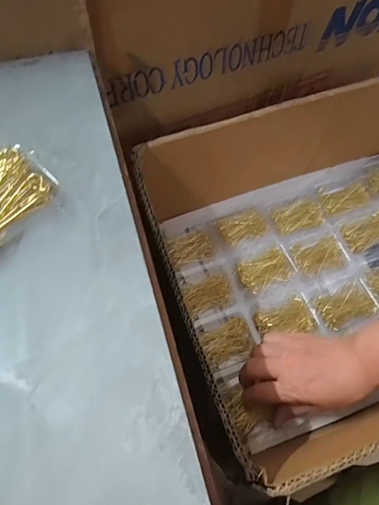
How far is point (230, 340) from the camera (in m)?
0.436
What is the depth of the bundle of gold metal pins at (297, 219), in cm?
53.0
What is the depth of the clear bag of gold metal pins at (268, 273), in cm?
48.5
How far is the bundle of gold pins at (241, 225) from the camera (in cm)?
52.2
